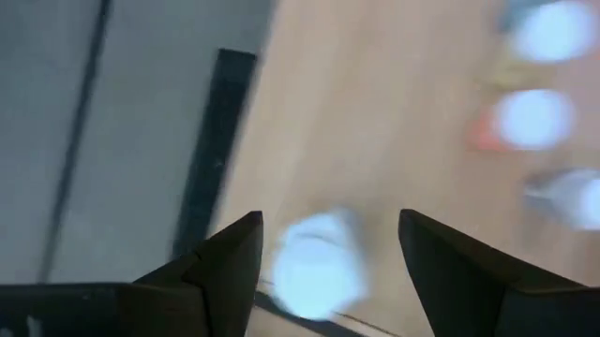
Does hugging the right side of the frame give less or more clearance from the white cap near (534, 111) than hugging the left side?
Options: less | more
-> less
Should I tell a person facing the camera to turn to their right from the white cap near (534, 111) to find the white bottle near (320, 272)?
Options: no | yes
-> yes
